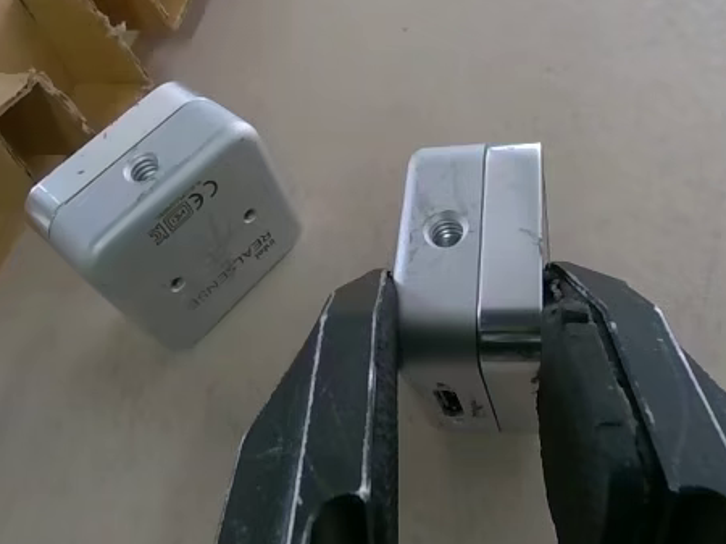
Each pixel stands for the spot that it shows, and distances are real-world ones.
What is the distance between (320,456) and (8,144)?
120 mm

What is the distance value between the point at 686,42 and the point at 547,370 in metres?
0.123

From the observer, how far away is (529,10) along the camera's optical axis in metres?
0.175

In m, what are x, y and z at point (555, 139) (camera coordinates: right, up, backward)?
(0.046, 0.032, -0.148)

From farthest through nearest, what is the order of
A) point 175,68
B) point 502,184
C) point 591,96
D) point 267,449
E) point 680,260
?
point 175,68 > point 591,96 > point 680,260 > point 502,184 > point 267,449

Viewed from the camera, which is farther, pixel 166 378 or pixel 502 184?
pixel 166 378

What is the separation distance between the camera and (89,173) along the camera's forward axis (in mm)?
121

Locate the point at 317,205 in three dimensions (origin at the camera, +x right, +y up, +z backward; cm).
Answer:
(-1.1, 1.6, -15.0)

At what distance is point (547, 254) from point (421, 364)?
0.029 m

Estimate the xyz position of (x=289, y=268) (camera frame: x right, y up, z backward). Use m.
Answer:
(-0.016, 0.001, -0.144)

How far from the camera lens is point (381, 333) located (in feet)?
0.264

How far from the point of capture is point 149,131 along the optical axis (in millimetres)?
124

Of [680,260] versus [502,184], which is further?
[680,260]

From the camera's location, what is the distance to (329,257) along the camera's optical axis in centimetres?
14.3

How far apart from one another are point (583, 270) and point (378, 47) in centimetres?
11.0

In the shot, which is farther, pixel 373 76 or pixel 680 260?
pixel 373 76

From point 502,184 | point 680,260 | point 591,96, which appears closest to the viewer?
point 502,184

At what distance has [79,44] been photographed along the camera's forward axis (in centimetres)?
16.6

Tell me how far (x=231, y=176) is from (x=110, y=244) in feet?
0.083

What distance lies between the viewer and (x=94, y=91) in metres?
0.172

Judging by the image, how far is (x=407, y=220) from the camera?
104mm

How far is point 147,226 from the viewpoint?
0.117m

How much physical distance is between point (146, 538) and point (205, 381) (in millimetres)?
31
